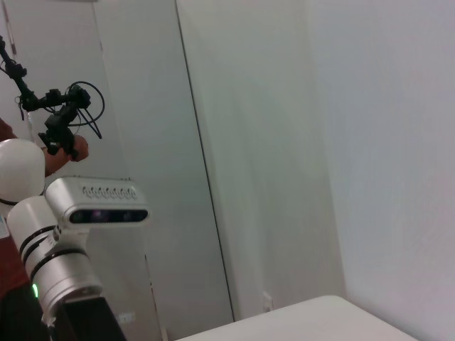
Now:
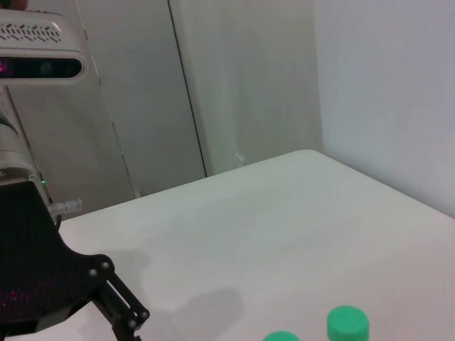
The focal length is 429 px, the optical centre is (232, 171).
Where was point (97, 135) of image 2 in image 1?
[130, 269]
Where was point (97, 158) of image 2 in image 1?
[127, 292]
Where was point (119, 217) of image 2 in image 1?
out of view
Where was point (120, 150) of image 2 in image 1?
[150, 285]
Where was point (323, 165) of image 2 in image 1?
[345, 308]
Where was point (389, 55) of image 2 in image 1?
[394, 214]
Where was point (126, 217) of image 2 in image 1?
out of view
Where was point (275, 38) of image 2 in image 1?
[298, 187]
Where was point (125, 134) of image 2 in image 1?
[156, 269]
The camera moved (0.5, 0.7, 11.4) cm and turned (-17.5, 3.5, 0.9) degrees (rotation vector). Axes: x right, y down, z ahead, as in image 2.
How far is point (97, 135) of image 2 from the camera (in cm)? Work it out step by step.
Match in image 1: (130, 269)
Lens distortion: small
Corrected for the turn = (130, 269) rotated by (17.5, -3.5, -0.9) degrees = (105, 138)
Shift in x = 105 - 97 = 8 px, too small to triangulate
Depth ~ 219.4 cm
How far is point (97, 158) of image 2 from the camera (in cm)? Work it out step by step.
Match in image 1: (127, 292)
Lens distortion: small
Corrected for the turn = (127, 292) rotated by (17.5, -3.5, -0.9) degrees = (104, 161)
Shift in x = 104 - 97 = 7 px, too small to triangulate
Depth ~ 223.6 cm
